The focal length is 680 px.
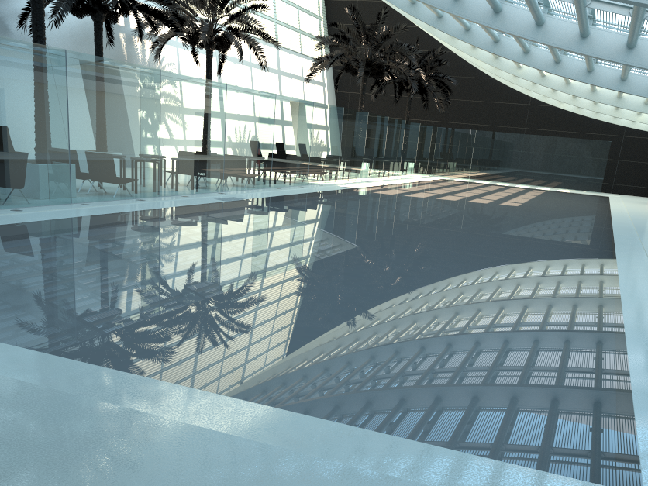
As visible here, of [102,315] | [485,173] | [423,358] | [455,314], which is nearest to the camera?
[423,358]

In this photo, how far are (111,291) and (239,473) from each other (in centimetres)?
406

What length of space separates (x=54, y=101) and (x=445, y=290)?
8.06m

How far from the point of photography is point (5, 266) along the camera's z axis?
7.54m

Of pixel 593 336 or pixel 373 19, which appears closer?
pixel 593 336

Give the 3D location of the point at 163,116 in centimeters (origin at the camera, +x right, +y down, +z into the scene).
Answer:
(-350, -270, 1557)

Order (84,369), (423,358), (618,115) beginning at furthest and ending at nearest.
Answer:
(618,115), (423,358), (84,369)

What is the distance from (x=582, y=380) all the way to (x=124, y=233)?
7.38 meters

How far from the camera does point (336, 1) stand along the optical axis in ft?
141

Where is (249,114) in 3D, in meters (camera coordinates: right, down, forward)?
(-2.00, -3.39, 19.23)

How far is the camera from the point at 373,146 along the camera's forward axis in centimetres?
2970

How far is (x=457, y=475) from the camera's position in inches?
134

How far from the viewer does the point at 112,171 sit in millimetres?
14087

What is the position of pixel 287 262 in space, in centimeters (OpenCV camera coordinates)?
(-50, 27, 927)

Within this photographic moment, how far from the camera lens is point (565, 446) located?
395 cm

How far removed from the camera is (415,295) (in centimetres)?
787

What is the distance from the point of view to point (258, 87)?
3393 centimetres

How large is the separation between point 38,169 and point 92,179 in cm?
141

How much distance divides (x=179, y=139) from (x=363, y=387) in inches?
493

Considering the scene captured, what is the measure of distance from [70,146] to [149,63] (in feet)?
45.5

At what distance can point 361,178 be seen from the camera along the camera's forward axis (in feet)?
94.3

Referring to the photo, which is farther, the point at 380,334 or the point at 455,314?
the point at 455,314

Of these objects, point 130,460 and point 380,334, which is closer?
point 130,460
